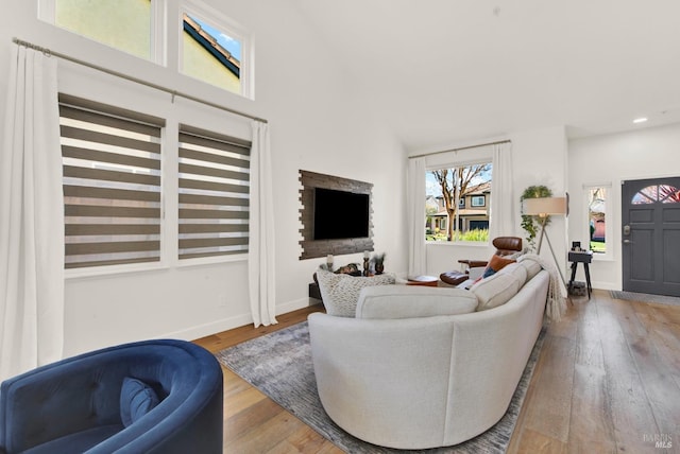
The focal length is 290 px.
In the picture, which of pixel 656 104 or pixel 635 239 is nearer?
pixel 656 104

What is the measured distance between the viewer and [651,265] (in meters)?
4.61

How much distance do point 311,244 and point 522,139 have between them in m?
4.01

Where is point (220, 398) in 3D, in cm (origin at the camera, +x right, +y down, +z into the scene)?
(-37, 54, 90)

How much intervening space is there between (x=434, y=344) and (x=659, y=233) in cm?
567

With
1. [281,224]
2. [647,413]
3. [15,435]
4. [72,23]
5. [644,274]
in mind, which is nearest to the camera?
[15,435]

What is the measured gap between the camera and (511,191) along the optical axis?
493 cm

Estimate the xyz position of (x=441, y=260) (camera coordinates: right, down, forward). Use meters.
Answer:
(2.06, 0.68, 5.82)

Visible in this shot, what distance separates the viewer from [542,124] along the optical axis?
464 centimetres

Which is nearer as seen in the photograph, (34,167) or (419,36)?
(34,167)

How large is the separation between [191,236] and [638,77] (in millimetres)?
5577

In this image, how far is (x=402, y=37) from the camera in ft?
12.3

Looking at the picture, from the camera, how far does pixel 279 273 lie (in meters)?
3.62

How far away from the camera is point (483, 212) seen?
548cm

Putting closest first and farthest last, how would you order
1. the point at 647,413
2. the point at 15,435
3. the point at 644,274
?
the point at 15,435
the point at 647,413
the point at 644,274

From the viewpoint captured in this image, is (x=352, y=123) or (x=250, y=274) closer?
(x=250, y=274)

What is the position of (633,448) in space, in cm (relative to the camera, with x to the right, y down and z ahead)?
(148, 111, 144)

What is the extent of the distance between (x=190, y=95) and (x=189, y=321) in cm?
220

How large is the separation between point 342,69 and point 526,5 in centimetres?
243

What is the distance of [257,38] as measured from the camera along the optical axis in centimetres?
337

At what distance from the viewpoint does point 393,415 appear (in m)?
1.37

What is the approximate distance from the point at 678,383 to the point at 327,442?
2484 millimetres

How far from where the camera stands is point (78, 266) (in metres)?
2.25
